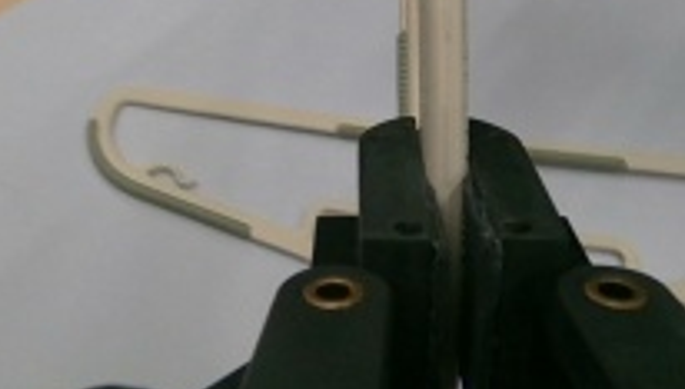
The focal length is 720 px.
> Distance of point 334,18 from the lens (inches)?
17.7
> I need to know: is point 453,157 over 7 inches from the camera?
No
> How far apart are point 453,157 and point 314,147 in real space, point to point (inches)?
11.5
